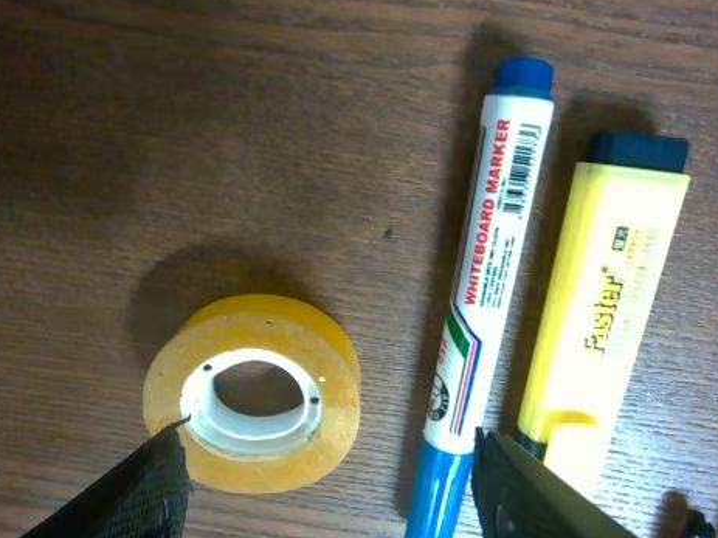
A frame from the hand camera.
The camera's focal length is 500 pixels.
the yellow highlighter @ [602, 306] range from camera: 0.13 m
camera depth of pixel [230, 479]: 0.14 m
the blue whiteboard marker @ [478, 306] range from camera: 0.13 m
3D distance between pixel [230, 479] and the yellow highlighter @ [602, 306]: 0.11 m
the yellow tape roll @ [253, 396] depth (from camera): 0.15 m
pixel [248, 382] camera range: 0.15 m
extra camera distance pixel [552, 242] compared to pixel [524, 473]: 0.07 m
